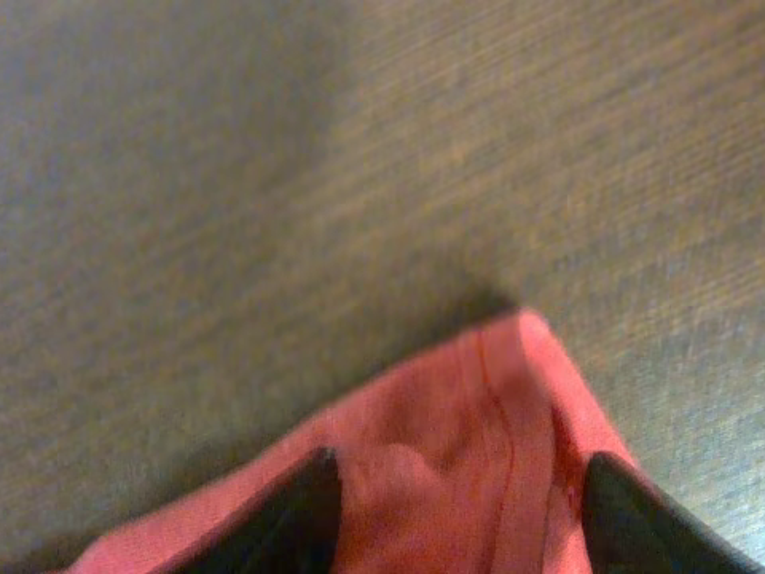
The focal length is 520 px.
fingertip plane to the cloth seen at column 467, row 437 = 1.5 cm
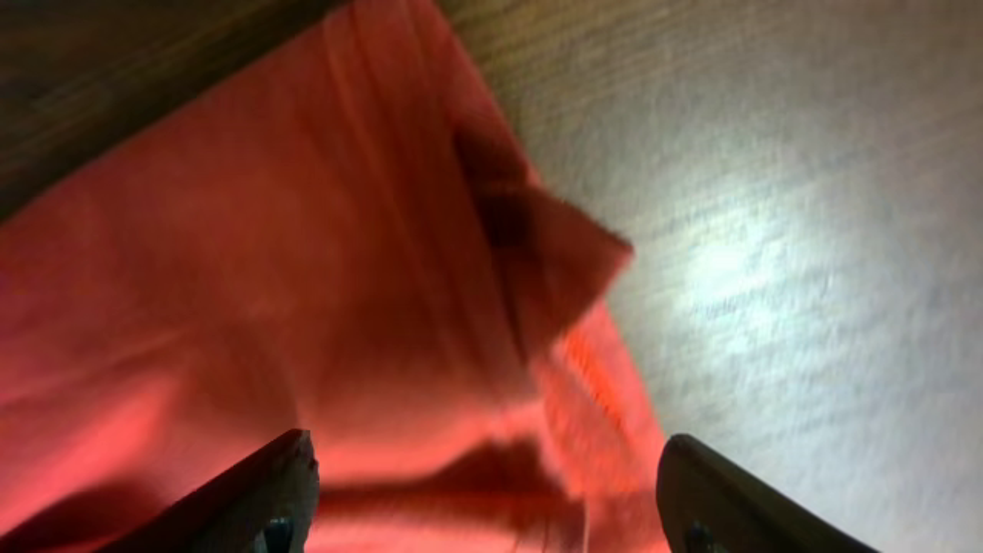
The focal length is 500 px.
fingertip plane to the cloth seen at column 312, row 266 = 2.1 cm
